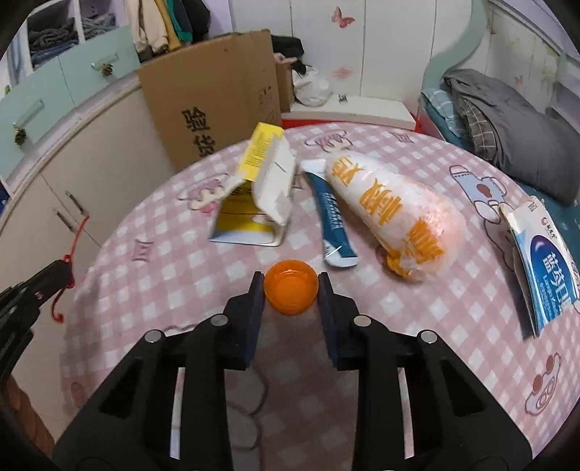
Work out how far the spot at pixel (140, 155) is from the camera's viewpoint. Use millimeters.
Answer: 716
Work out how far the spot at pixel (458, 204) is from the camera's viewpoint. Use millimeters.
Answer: 163
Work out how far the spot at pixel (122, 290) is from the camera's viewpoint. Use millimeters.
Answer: 134
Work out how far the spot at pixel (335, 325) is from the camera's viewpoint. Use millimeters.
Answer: 78
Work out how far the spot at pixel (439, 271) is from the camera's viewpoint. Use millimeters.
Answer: 101
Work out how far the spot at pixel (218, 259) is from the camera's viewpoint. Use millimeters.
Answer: 149
